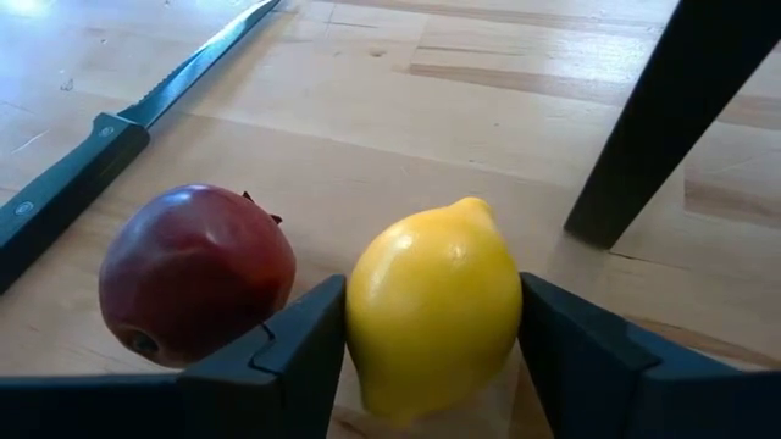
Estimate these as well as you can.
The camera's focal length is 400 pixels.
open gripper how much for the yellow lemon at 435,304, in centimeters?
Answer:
4.1
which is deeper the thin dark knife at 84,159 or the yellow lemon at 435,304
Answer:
thin dark knife
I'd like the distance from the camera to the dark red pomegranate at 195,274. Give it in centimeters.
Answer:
9.1
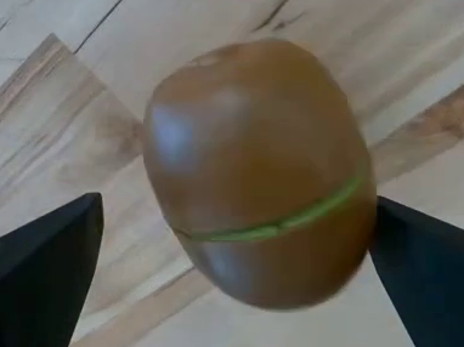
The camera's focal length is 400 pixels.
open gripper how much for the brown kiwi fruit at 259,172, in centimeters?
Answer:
5.1
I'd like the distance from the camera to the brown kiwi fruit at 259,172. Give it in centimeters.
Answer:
8.3
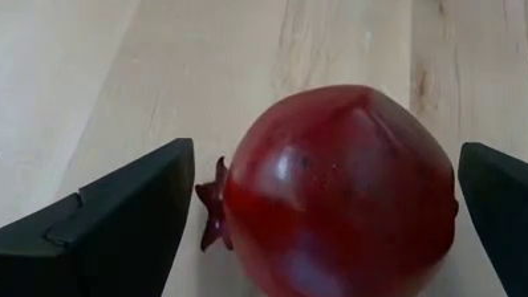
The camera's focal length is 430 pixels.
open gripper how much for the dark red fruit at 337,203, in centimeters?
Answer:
4.5
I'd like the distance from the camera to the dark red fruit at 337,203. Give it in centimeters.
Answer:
7.4
